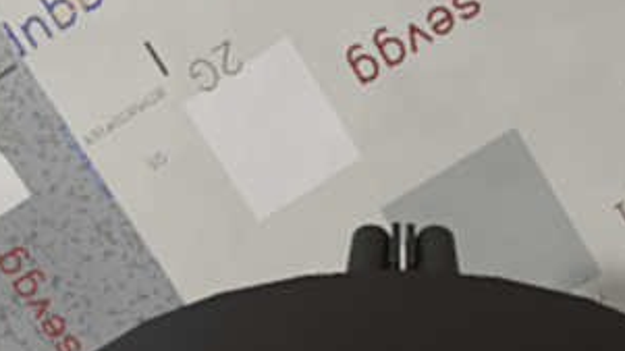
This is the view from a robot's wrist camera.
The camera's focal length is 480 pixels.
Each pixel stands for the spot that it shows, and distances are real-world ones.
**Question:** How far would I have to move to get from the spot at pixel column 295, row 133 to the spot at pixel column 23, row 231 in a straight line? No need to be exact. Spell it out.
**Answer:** Eleven centimetres

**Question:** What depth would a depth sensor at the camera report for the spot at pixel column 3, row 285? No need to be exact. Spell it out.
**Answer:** Twenty-one centimetres

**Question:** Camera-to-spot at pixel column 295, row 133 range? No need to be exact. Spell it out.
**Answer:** Eighteen centimetres

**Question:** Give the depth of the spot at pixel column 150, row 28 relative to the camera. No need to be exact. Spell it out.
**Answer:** Nineteen centimetres

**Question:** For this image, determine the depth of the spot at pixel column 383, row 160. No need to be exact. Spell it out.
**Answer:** Seventeen centimetres

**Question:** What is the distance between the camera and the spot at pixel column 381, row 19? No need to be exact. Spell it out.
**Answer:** Seventeen centimetres

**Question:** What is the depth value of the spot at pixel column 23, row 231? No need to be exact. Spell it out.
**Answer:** Twenty-one centimetres

